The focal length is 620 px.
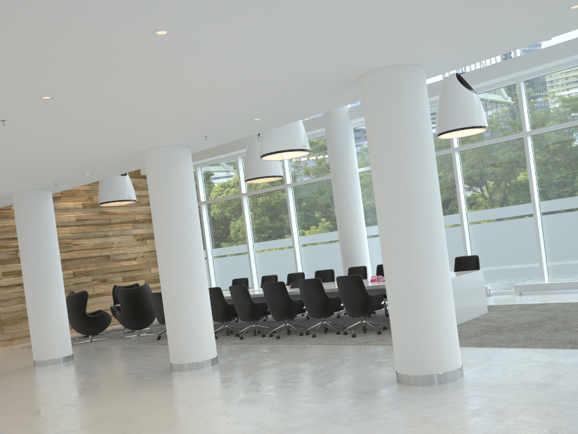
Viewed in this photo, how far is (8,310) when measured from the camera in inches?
615

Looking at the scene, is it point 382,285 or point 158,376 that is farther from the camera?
point 382,285

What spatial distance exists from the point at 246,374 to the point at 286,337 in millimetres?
2806

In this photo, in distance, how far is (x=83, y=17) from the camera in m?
4.11

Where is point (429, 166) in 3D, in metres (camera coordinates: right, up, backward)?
(1.37, 0.49, -6.06)

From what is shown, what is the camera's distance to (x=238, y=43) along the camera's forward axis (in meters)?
4.92

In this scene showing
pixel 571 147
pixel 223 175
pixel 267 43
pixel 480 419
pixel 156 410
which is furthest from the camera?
pixel 223 175

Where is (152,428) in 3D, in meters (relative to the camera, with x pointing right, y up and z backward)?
(-1.25, -1.94, -5.68)

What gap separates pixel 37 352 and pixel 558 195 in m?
10.1

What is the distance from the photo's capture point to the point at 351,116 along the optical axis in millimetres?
14555

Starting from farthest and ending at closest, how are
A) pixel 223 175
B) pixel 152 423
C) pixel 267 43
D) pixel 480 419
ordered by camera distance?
pixel 223 175 > pixel 152 423 > pixel 267 43 > pixel 480 419

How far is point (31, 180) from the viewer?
403 inches

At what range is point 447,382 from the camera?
588 cm

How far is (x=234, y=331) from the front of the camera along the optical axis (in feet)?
37.5

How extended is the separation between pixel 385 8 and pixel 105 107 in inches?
123

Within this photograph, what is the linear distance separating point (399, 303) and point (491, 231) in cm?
763

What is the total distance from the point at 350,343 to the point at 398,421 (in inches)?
163

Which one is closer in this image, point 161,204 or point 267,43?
point 267,43

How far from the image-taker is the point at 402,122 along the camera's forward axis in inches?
237

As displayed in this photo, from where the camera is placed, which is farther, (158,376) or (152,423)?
(158,376)

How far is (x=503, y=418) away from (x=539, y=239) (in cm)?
832

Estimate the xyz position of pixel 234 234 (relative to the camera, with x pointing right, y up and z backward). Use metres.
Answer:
(-1.55, -0.52, -17.77)

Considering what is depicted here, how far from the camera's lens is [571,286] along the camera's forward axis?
37.7 feet
